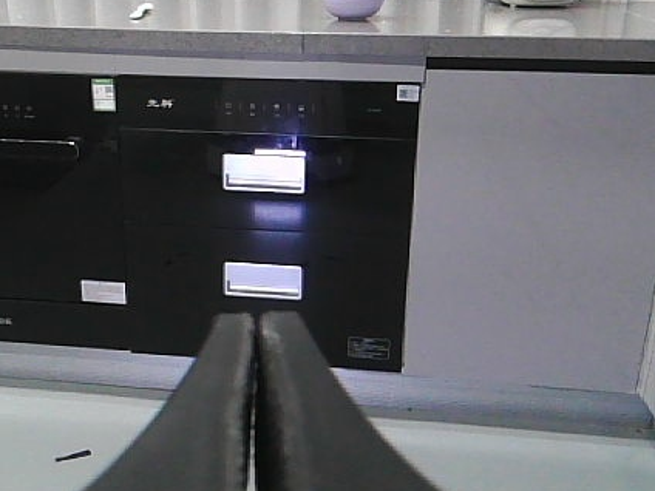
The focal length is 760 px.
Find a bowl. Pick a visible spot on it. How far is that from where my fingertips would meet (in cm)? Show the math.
Where the fingertips would meet: at (258, 369), depth ≈ 12.0 cm
Bowl: at (349, 2), depth ≈ 155.8 cm
Forward = object depth - fingertip depth = 155.8 - 12.0 = 143.8 cm
Right of the fingertips ≈ 18.6 cm
Down from the fingertips ≈ -39.0 cm
Total distance = √(forward² + right² + down²) = √(143.8² + 18.6² + (-39.0)²) = 150.2 cm
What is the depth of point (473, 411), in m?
1.644
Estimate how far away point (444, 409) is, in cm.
165.0
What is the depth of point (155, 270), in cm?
161.3
